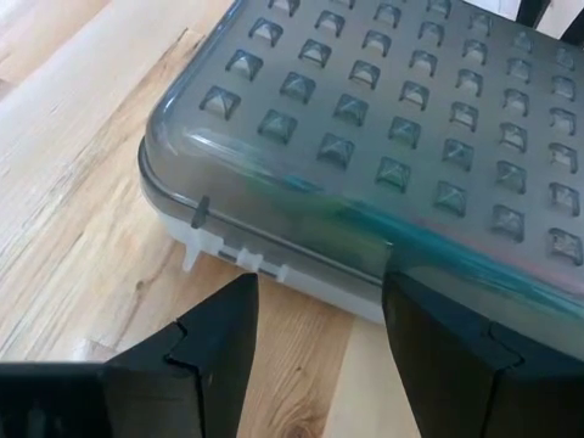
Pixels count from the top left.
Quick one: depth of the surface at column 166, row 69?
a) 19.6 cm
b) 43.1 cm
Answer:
a)
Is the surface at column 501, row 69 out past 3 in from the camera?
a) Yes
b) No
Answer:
a)
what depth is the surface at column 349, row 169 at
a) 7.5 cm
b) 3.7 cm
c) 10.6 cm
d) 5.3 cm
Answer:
c)
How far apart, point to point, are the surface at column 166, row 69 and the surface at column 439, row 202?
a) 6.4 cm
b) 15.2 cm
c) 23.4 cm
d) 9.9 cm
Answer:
b)
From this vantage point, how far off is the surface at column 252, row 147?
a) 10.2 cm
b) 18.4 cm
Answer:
a)
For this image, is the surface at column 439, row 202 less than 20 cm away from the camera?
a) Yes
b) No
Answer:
a)
